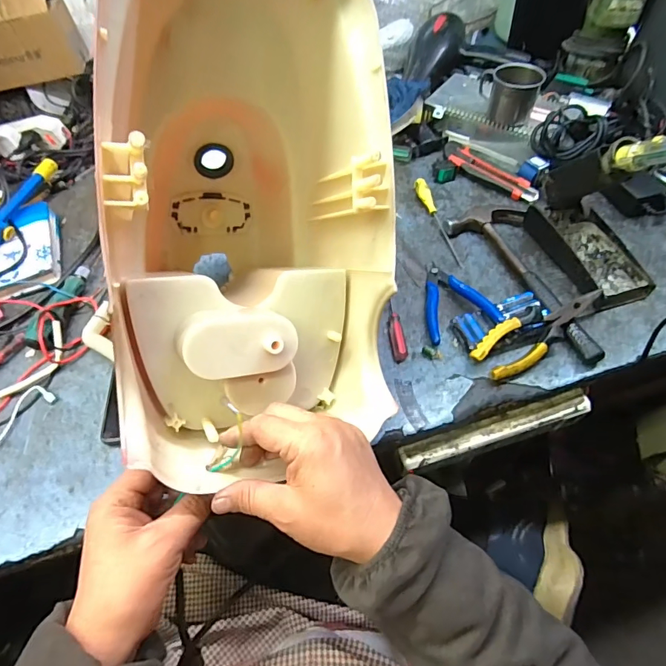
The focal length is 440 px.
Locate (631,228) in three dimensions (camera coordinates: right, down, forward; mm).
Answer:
(399, -139, 594)

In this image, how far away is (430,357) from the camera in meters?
0.480

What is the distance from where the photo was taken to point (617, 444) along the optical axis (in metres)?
1.162

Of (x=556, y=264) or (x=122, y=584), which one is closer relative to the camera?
(x=122, y=584)

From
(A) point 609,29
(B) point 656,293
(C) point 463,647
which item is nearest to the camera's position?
(C) point 463,647

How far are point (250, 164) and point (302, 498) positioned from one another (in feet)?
1.150

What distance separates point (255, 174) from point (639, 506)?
1236 mm

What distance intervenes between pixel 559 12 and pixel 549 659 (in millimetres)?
1130

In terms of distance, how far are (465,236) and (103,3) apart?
0.465 metres

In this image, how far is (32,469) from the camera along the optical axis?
426 millimetres

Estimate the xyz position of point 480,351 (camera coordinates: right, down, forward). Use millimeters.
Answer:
(151, 19, 455)

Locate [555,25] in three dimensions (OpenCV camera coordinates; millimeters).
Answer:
(462, -638, 917)

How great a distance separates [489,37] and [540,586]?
3.380 feet

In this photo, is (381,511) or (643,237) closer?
(381,511)

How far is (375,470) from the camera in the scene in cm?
33.2

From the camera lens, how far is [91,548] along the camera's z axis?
0.315m

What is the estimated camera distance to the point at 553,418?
0.467 meters

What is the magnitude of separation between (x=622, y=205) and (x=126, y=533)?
2.298 ft

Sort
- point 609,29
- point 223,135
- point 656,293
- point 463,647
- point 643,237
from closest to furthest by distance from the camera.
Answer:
point 463,647, point 223,135, point 656,293, point 643,237, point 609,29

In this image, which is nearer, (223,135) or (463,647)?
(463,647)

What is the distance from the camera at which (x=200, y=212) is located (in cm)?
50.1

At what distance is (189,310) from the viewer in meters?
0.373

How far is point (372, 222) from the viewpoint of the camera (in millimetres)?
383
